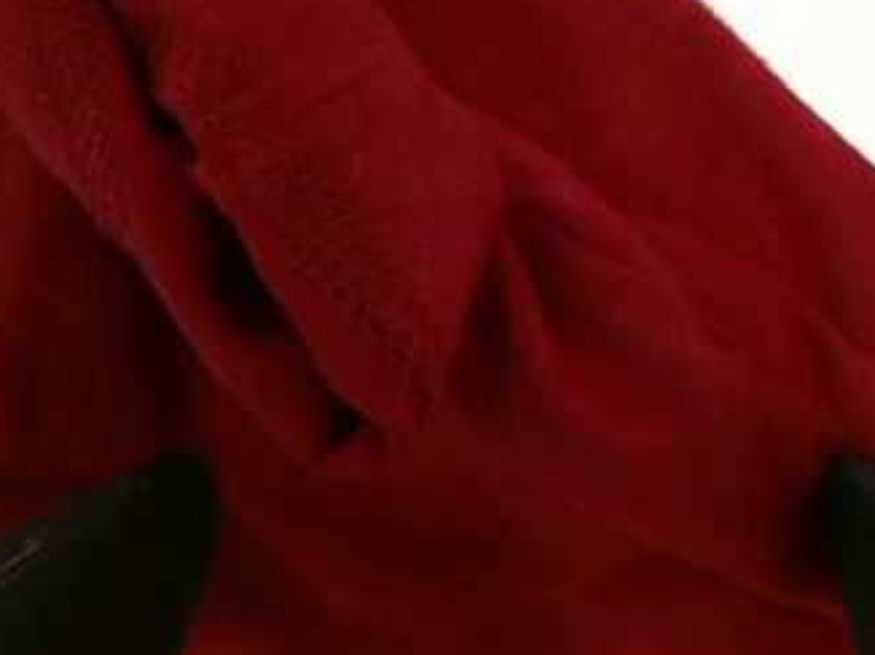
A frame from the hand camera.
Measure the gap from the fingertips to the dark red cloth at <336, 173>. ~0.053 m
